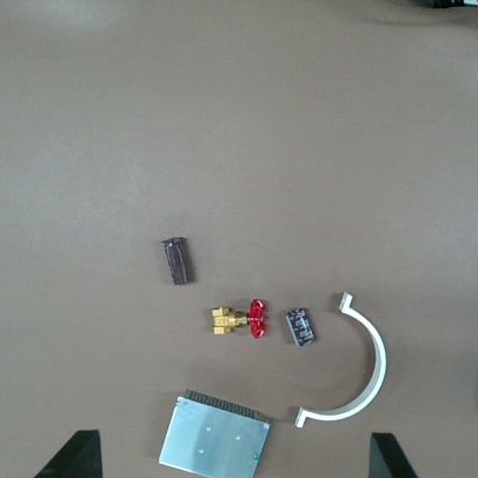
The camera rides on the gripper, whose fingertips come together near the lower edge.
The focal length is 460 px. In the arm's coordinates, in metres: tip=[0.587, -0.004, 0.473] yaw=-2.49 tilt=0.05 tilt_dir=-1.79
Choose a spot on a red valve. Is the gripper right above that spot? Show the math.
Red valve: pixel (256, 318)
Going straight down, the gripper lands at: (243, 312)
Error right in the image: about 0.016 m
Error up in the image: about -0.005 m
Image right, in the arm's axes = (cos(yaw), sin(yaw)) = (cos(-2.49), sin(-2.49)) = (-0.795, -0.606)
Image up, in the arm's axes = (-sin(yaw), cos(yaw)) = (0.606, -0.795)
Move = error right * image right + error up * image up = 0.016 * (-0.795, -0.606) + (-0.005) * (0.606, -0.795) = (-0.016, -0.006) m
Goal = tip + move = (0.587, -0.004) + (-0.016, -0.006) = (0.571, -0.010) m
Distance to move = sqrt((-0.016)^2 + (-0.006)^2) = 0.017 m
Lined up (within 0.02 m)? 0.017 < 0.02, so yes
